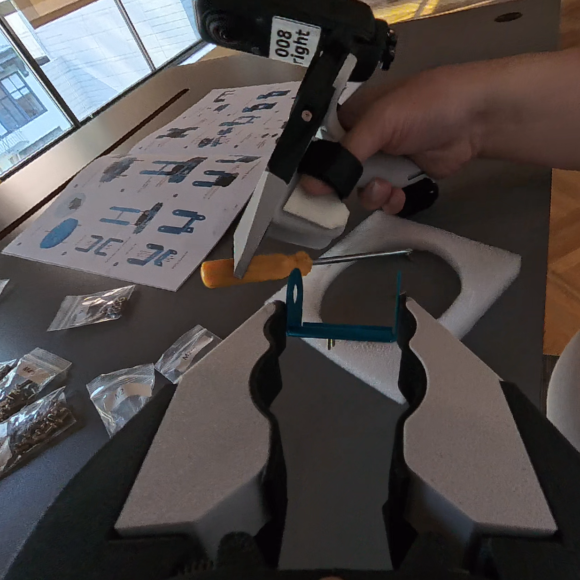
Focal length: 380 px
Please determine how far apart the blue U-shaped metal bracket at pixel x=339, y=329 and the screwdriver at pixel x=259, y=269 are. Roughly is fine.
Approximately 0.12 meters

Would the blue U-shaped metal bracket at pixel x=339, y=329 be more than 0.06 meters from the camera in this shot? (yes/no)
Yes

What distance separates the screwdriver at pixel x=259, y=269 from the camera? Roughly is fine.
Approximately 0.25 meters

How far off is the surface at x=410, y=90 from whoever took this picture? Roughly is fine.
Approximately 0.24 meters

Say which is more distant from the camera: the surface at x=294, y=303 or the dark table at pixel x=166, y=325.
The dark table at pixel x=166, y=325

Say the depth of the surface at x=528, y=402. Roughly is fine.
Approximately 0.08 meters

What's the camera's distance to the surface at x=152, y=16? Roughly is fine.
Approximately 4.68 meters

